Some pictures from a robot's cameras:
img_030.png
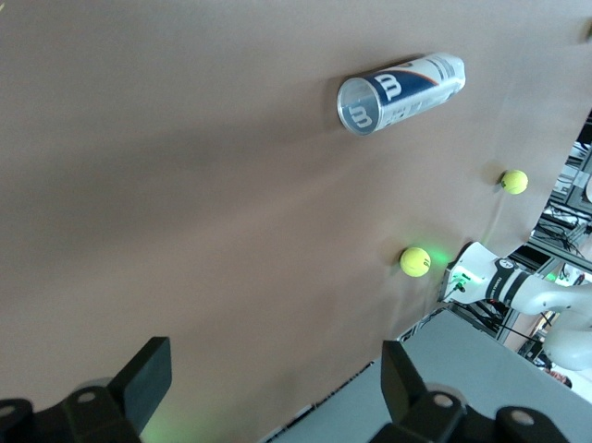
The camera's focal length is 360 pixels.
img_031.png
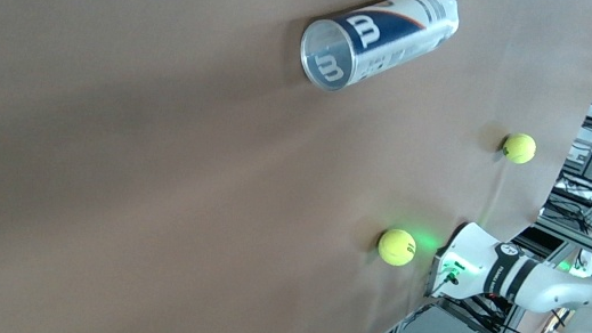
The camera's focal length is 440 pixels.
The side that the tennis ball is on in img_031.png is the right.
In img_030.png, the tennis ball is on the right.
